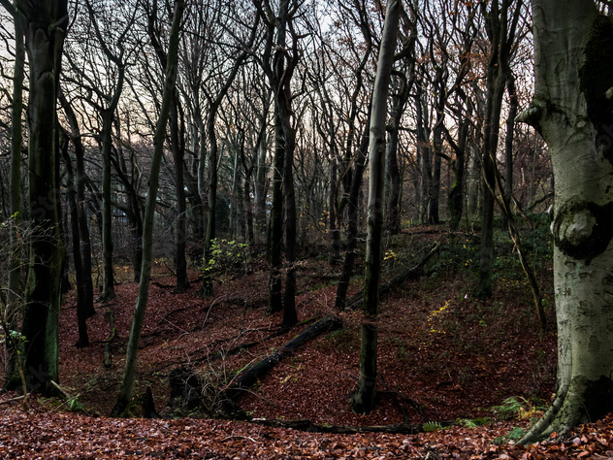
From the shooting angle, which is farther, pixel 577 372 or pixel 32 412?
pixel 32 412

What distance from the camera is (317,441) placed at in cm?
589

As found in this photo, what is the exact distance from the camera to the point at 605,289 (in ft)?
14.0

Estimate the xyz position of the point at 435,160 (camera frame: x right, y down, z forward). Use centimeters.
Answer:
(572, -309, 2359)

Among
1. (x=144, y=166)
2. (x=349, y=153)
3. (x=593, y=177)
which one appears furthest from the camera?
(x=144, y=166)

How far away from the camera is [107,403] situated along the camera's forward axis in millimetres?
10313

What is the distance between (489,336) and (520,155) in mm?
14523

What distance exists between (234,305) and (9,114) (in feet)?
36.9

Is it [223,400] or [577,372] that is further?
[223,400]

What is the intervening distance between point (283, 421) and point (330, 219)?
12.2m

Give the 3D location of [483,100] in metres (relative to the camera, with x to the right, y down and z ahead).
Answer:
(5.92, -4.38, 18.17)

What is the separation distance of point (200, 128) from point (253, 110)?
12.4 feet

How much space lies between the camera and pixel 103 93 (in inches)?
727

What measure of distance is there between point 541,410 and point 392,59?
5662 mm

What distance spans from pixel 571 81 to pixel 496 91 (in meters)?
7.42

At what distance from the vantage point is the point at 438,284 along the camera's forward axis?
15181 mm

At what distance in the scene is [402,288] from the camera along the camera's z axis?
50.8 ft

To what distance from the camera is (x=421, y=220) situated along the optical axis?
23482 millimetres

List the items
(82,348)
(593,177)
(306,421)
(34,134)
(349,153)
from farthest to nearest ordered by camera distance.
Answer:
(349,153) > (82,348) > (34,134) > (306,421) > (593,177)

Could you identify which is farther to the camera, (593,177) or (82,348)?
(82,348)

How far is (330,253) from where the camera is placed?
19.3 meters

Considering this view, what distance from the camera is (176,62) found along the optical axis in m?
9.05

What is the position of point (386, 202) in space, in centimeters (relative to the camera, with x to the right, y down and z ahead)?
(325, -112, 2148)
